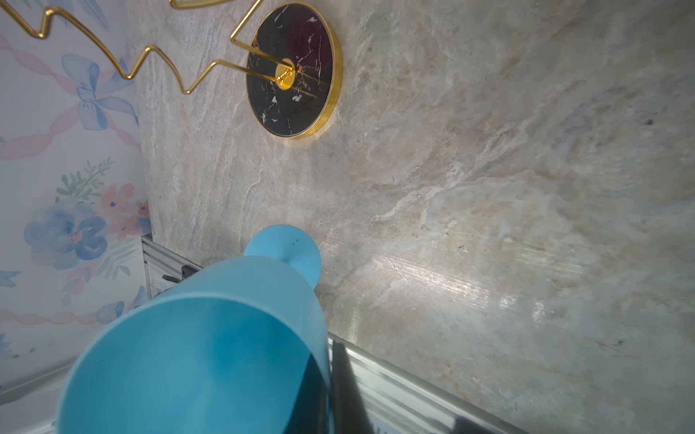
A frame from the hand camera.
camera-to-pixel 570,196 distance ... 241 millimetres
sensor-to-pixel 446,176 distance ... 282 millimetres
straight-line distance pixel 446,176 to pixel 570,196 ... 105 millimetres
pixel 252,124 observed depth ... 395 millimetres
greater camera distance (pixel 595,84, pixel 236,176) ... Pixel 236,176
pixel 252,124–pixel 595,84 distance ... 405 millimetres
